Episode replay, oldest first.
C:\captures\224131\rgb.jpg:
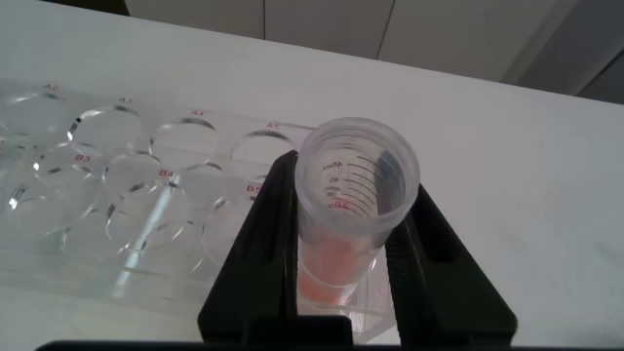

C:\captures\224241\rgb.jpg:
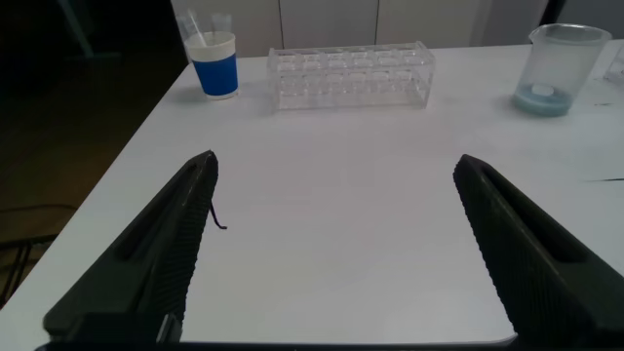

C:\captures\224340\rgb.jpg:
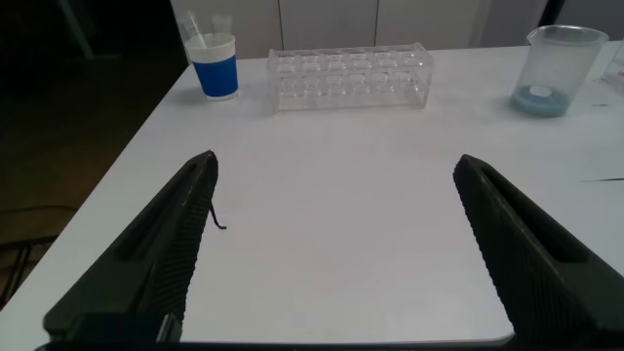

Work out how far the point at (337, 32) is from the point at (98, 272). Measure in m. Around 1.40 m.
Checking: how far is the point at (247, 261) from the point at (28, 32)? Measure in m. Around 3.43 m.
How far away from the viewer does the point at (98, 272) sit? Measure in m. Around 0.07 m.
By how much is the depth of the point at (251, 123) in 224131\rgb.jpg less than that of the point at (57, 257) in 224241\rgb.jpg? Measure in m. 0.06 m.
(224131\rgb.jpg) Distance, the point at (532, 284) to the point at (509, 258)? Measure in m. Around 0.02 m.
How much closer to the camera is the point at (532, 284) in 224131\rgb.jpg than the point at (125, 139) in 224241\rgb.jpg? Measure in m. 1.72 m.
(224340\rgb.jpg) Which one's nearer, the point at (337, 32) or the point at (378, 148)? The point at (378, 148).
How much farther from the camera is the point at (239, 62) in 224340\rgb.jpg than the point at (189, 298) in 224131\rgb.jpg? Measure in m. 0.50 m.
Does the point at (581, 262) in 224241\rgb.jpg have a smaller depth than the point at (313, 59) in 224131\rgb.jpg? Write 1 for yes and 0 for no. 1
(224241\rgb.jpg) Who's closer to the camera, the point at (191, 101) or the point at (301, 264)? The point at (301, 264).
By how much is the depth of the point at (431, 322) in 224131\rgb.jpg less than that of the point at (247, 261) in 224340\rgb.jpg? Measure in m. 0.22 m.
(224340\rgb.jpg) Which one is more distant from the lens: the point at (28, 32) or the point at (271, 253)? The point at (28, 32).
